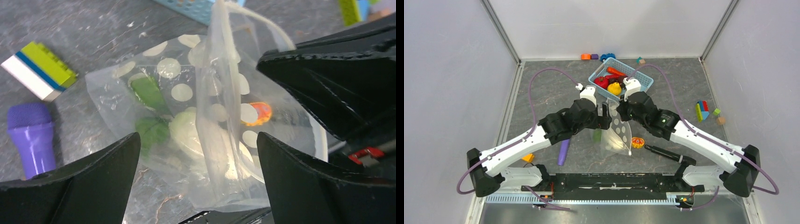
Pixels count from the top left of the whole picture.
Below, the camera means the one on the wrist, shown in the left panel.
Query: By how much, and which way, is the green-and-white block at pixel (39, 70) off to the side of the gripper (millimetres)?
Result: Should be 215 mm to the left.
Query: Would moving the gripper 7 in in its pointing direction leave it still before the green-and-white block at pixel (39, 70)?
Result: No
